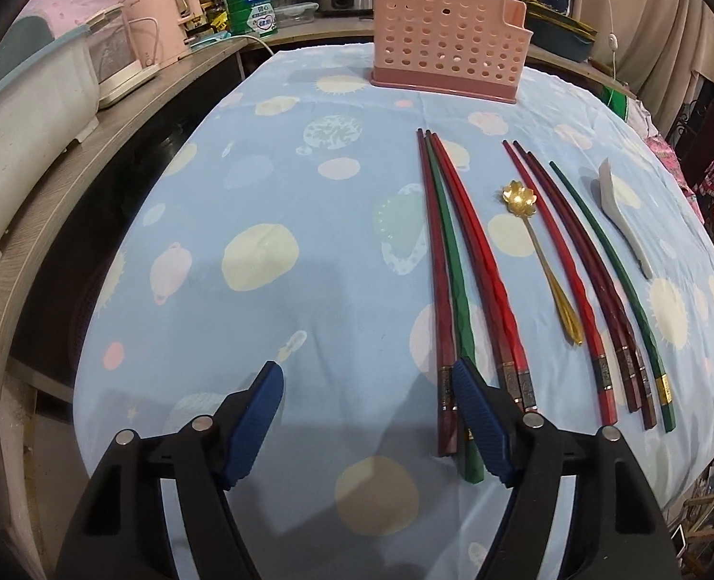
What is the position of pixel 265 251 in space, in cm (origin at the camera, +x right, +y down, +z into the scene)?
(-5.3, -2.2, 16.3)

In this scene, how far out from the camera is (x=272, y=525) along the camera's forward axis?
0.09 m

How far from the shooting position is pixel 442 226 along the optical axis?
16.7 centimetres

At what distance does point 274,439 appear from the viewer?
0.11 metres

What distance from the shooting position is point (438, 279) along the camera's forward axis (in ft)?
0.49

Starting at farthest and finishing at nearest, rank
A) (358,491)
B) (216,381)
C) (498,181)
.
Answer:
(498,181), (216,381), (358,491)

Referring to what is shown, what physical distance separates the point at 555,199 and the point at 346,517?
0.24 m

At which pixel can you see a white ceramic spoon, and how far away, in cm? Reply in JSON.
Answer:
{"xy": [610, 201], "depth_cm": 16.6}

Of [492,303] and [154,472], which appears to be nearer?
[154,472]

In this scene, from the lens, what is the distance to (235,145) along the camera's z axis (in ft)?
0.74

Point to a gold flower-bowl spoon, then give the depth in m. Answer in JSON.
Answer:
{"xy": [539, 257], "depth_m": 0.155}

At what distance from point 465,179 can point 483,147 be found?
0.180 ft

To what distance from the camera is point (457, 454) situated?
0.10 m

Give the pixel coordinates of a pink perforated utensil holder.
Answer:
(448, 37)

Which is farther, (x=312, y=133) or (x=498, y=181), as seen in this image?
(x=312, y=133)

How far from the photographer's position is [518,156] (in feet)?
0.68

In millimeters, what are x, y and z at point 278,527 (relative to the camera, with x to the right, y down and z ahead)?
(-34, 100, 91)

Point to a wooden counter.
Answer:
(44, 213)

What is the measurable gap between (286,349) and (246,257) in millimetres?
62

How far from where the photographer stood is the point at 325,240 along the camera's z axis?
165 millimetres

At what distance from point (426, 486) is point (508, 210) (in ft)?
0.56
